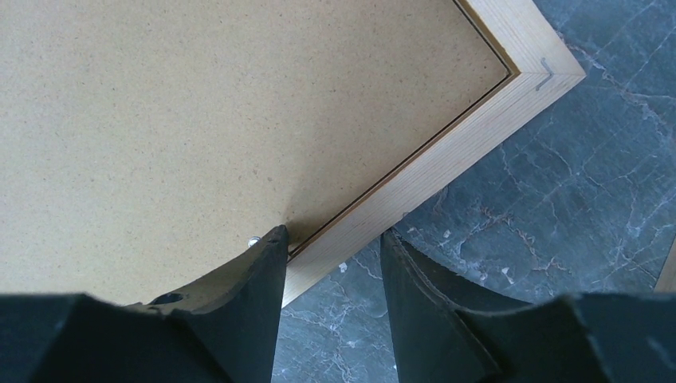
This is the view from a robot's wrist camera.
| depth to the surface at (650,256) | 14.4 cm |
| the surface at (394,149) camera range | 14.1 cm |
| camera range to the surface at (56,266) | 17.9 cm |
